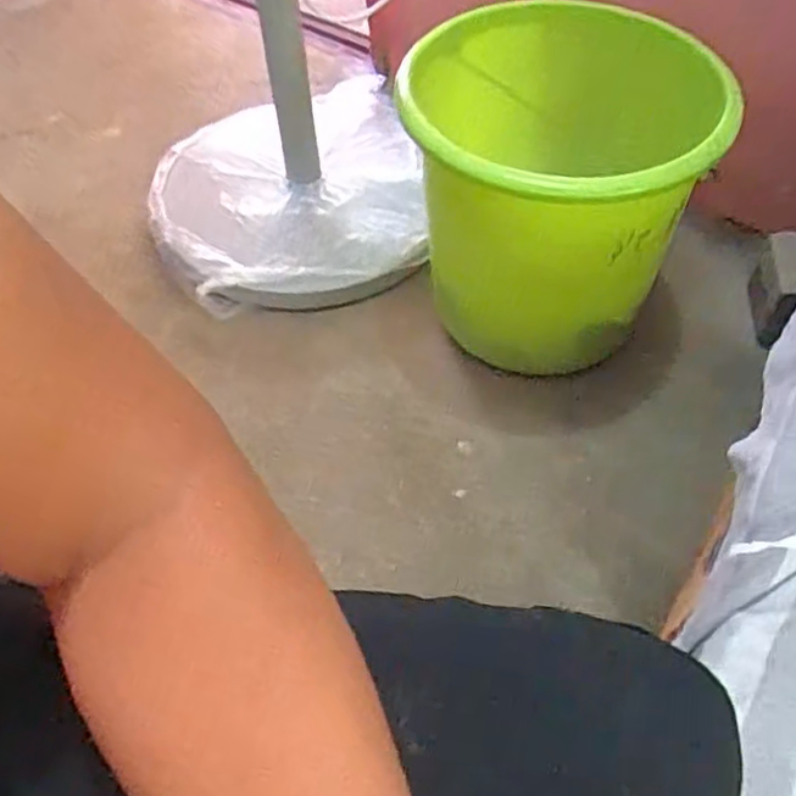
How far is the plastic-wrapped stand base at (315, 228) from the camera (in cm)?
107.8
